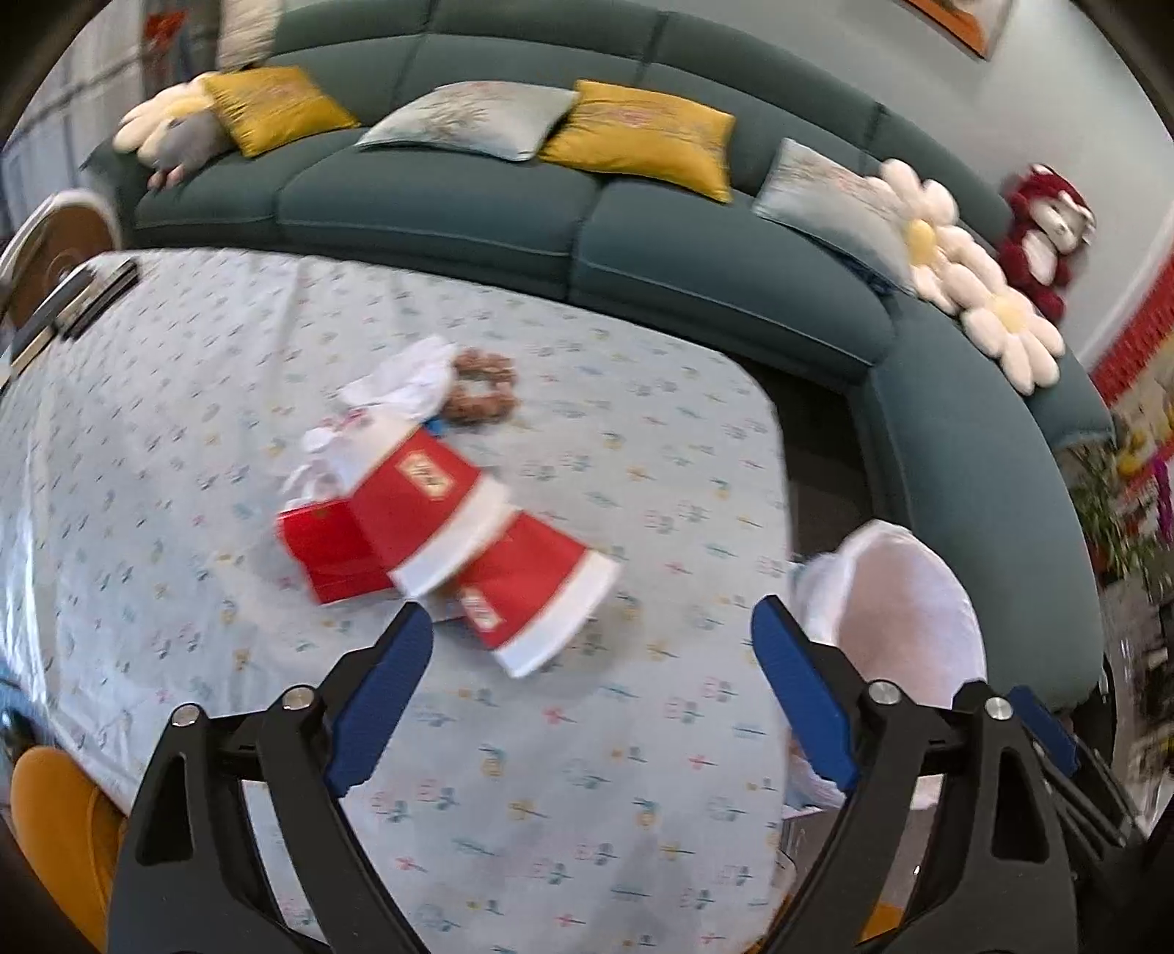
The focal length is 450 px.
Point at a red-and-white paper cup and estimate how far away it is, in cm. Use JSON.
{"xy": [532, 591], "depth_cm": 24.4}
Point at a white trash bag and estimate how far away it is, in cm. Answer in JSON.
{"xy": [882, 597], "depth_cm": 40.3}
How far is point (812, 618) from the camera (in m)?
0.290
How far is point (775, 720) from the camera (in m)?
0.264
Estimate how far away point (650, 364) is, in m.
0.439
